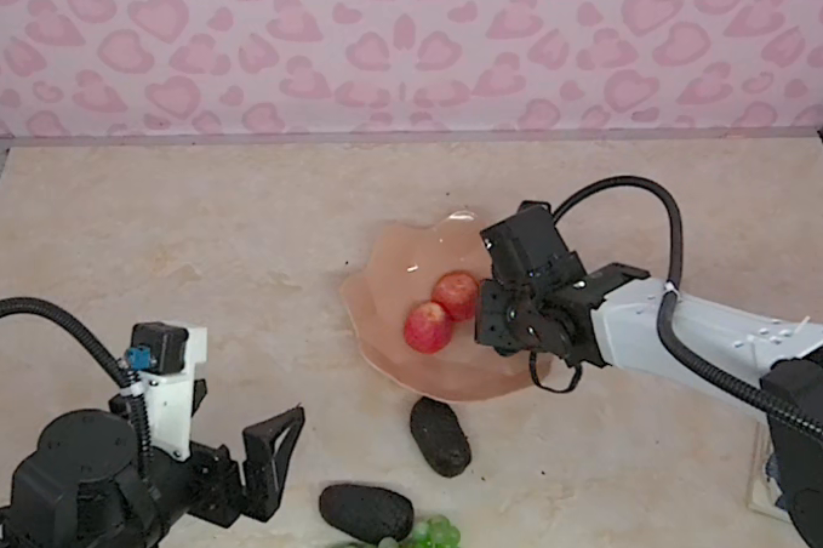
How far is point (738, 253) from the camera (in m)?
1.110
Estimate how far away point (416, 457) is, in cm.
93.4
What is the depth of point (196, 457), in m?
0.623
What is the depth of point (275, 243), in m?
1.129
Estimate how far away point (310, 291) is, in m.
1.082
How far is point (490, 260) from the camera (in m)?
0.821
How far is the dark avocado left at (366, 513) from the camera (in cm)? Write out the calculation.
Opposite edges: (319, 501), (413, 525)
Physical size ≈ 9.4 cm
Apparent size = √((413 - 319)² + (525 - 501)²) = 97 px
Focal length ≈ 910 px
Distance = focal length · physical size / apparent size = 910 · 9.4 / 97 = 88.2 cm
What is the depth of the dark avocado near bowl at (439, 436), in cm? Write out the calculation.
Opposite edges: (421, 394), (457, 478)
Physical size ≈ 8.9 cm
Apparent size = √((457 - 421)² + (478 - 394)²) = 91 px
Distance = focal length · physical size / apparent size = 910 · 8.9 / 91 = 89.0 cm
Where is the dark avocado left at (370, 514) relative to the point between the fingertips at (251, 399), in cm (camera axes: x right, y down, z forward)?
9.7, 13.5, 13.1
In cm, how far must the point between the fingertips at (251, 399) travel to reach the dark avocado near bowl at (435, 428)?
25.9
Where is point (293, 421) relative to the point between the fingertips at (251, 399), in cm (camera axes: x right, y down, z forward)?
3.7, 0.8, -4.0
